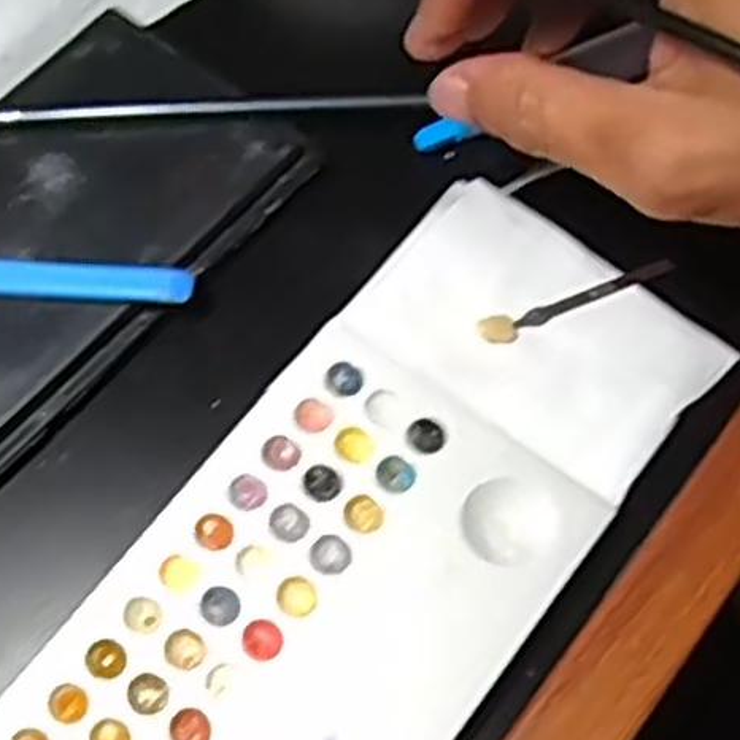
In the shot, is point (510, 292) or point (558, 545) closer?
point (558, 545)

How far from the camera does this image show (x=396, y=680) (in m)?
0.27

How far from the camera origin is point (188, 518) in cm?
28.6

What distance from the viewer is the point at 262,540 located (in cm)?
28.4

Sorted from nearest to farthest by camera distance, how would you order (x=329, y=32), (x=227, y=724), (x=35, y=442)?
(x=227, y=724), (x=35, y=442), (x=329, y=32)

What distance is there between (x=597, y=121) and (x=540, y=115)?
0.56 inches

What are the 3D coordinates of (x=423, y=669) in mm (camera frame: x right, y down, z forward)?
(13, 73, 270)

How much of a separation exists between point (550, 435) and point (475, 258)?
0.192 ft

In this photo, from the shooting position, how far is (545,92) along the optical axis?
26.7 cm

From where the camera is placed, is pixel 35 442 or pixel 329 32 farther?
pixel 329 32

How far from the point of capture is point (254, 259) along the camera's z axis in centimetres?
33.2

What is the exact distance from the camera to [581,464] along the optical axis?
300mm

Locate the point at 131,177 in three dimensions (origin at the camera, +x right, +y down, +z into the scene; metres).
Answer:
(-0.072, -0.058, 0.331)

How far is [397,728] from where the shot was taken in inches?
10.42

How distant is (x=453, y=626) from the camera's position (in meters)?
0.28

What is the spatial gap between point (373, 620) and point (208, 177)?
0.14m

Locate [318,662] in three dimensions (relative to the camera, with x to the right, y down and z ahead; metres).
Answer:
(-0.013, 0.072, 0.270)

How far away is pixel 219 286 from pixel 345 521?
84 millimetres

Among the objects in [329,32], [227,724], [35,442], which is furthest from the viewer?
[329,32]

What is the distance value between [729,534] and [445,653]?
0.08 metres

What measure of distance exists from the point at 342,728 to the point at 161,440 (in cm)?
9.5

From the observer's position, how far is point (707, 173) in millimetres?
249

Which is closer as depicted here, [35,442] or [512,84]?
[512,84]
